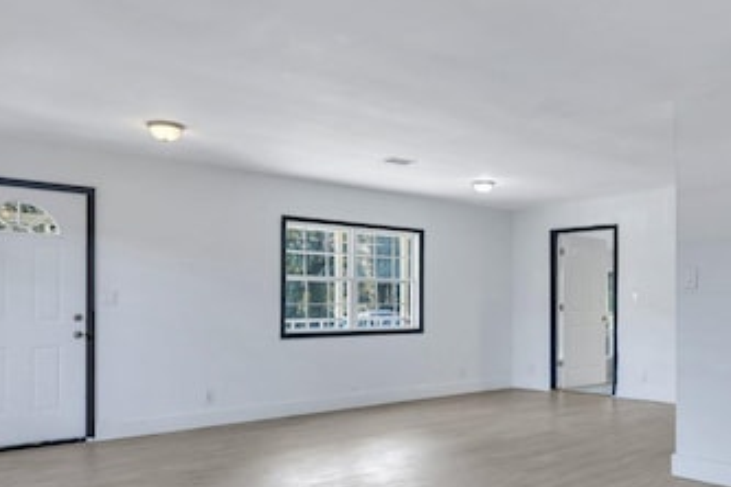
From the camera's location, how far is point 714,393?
3784mm

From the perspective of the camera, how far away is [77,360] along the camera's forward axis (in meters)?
6.02

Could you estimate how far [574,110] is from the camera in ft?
14.6

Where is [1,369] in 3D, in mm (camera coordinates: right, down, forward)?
(-2766, 1019, 5741)

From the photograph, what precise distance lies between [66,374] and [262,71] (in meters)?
3.38

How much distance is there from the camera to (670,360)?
7060 mm

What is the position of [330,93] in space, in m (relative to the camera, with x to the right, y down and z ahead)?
(-0.18, -0.92, 4.37)

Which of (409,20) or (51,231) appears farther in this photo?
(51,231)

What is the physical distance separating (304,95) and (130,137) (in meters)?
1.92

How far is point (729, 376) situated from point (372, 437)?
121 inches

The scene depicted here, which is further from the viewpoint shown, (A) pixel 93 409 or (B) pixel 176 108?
(A) pixel 93 409

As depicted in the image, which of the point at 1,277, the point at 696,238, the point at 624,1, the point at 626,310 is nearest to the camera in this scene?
the point at 624,1

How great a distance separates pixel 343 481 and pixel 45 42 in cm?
297

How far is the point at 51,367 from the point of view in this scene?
19.4ft

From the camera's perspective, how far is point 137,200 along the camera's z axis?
6.42 m

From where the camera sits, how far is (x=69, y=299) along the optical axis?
6039 mm

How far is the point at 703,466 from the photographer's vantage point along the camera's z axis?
3.82m

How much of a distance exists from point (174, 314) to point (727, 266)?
4.81 metres

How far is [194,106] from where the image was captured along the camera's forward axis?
15.7 feet

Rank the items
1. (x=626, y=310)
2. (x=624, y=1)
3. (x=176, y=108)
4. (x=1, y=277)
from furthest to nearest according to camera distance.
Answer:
1. (x=626, y=310)
2. (x=1, y=277)
3. (x=176, y=108)
4. (x=624, y=1)

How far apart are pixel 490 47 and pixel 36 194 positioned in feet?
13.6

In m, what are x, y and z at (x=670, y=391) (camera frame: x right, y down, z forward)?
(3.49, 1.69, 6.99)

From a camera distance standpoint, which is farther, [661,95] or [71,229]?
[71,229]
